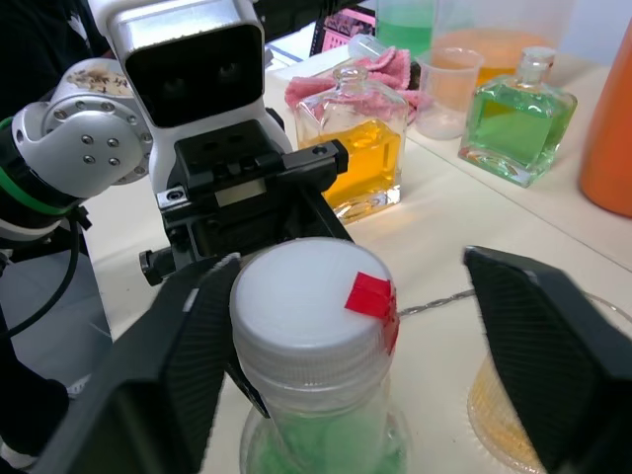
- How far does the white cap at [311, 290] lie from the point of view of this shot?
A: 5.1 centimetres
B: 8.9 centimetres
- B: 8.9 centimetres
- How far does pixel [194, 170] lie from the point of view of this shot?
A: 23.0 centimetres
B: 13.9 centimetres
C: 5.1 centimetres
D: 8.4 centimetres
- B: 13.9 centimetres
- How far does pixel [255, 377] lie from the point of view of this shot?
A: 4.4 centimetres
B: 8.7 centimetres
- B: 8.7 centimetres
